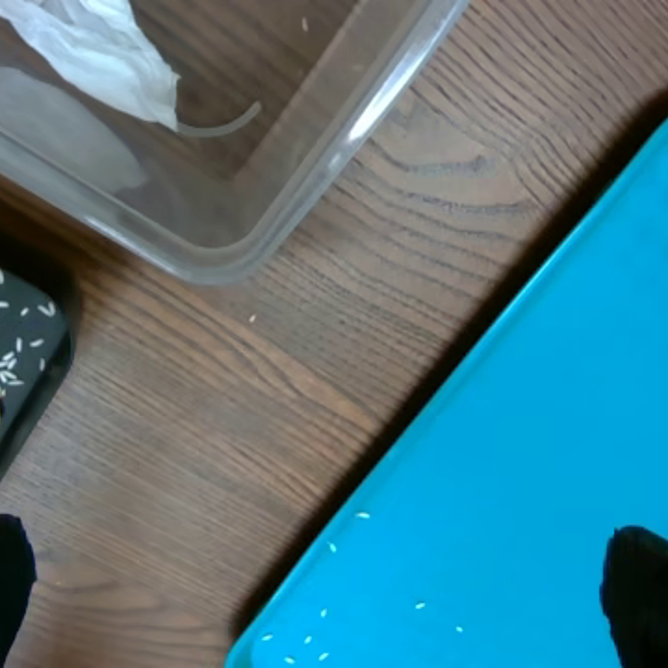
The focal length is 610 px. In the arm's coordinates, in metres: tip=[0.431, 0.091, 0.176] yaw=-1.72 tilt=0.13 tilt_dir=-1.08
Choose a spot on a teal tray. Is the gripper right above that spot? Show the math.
Teal tray: pixel (607, 420)
Spot straight below the gripper: (273, 260)
Error right in the image ≈ 0.166 m
Error up in the image ≈ -0.084 m
Image right, in the arm's axes = (cos(yaw), sin(yaw)) = (cos(-1.72), sin(-1.72)) = (-0.149, -0.989)
Image up, in the arm's axes = (-sin(yaw), cos(yaw)) = (0.989, -0.149)
Move = error right × image right + error up × image up = 0.166 × (-0.149, -0.989) + (-0.084) × (0.989, -0.149) = (-0.108, -0.152) m
Target = tip + move = (0.431, 0.091) + (-0.108, -0.152) = (0.323, -0.061) m
Length of the move = √((-0.108)² + (-0.152)²) = 0.186 m
Lined up (within 0.02 m)? 0.186 ≥ 0.02, so no
